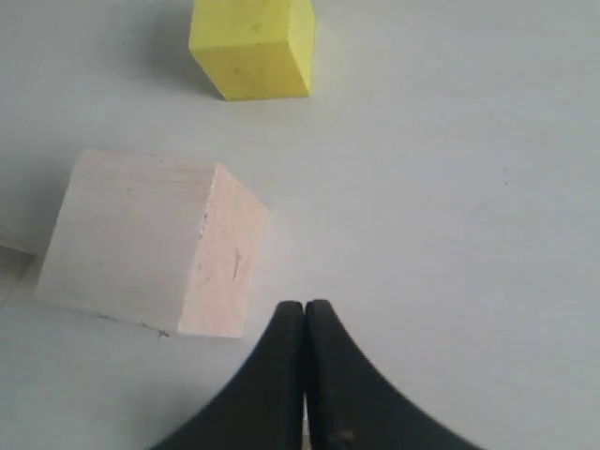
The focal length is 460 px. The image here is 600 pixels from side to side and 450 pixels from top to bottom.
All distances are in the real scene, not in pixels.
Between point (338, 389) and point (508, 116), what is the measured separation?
0.809 feet

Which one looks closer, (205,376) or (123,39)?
(205,376)

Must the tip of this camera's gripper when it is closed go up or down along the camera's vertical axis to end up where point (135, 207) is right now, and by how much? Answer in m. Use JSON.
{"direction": "up", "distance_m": 0.034}

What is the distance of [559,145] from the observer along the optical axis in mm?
265

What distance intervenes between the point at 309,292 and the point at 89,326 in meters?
0.15

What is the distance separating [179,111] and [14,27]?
0.19 meters

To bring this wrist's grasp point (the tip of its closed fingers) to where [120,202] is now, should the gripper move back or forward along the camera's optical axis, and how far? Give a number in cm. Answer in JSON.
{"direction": "forward", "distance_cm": 10.6}

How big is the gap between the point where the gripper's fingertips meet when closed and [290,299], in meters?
0.16

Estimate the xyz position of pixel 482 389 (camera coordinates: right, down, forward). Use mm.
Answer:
(95, 94, 240)

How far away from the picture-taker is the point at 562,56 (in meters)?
0.28

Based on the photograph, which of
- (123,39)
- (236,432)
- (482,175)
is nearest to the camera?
(236,432)

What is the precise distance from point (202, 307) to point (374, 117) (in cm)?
16.1

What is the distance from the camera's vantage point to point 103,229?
22.5cm

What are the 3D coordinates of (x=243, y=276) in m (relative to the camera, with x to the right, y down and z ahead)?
(-0.032, 0.040, 0.268)

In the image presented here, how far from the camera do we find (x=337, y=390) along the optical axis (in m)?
0.08

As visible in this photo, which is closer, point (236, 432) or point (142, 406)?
point (236, 432)

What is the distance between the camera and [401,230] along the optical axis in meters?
0.27

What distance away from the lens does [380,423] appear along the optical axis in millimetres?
67

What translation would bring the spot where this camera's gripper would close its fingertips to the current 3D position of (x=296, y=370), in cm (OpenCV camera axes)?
(-0.2, -0.3, -3.3)

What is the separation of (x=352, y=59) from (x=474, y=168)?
0.11 meters

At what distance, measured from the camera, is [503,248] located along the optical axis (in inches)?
10.10

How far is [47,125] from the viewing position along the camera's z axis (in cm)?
36.1

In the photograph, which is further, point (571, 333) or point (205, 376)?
point (205, 376)

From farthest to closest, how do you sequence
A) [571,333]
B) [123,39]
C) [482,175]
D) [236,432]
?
[123,39], [482,175], [571,333], [236,432]

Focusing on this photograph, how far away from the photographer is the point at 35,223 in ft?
1.11

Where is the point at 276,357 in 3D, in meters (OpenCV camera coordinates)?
(-0.004, 0.029, 0.088)

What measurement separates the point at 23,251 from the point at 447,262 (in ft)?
0.92
